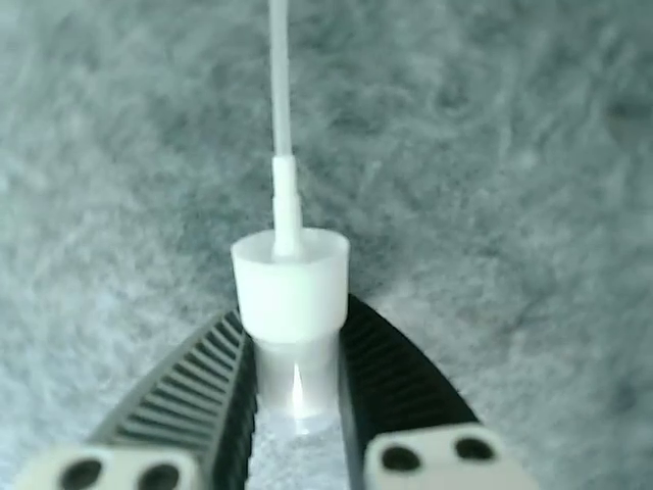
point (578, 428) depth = 166 mm
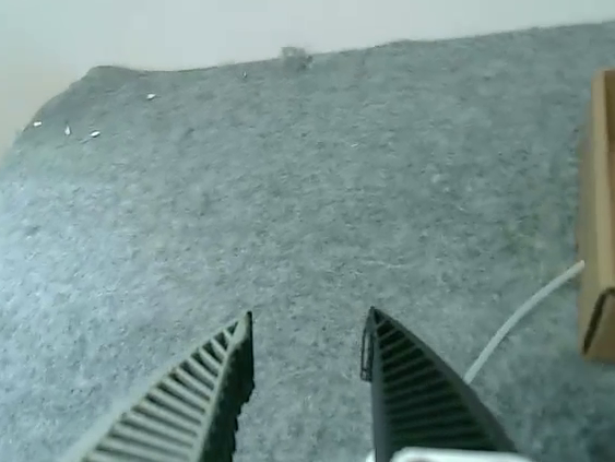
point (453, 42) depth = 369 mm
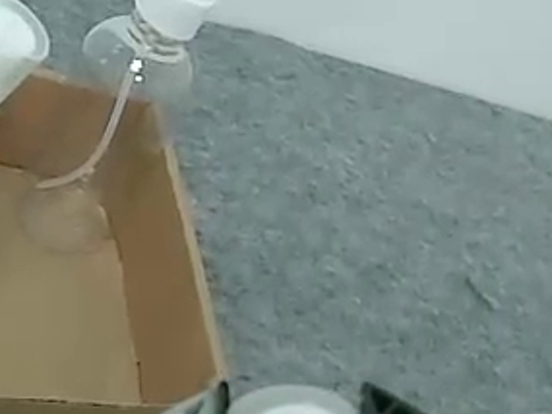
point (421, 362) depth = 457 mm
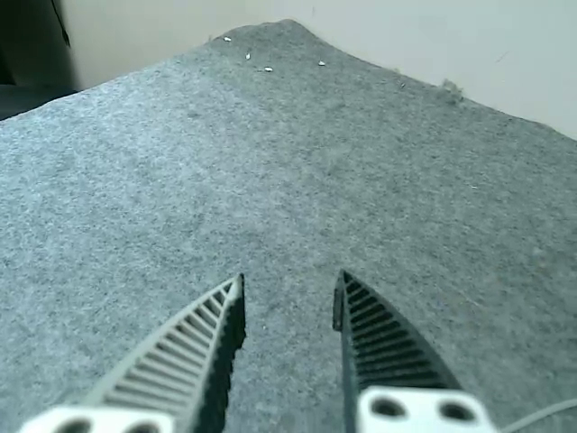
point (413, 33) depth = 405 mm
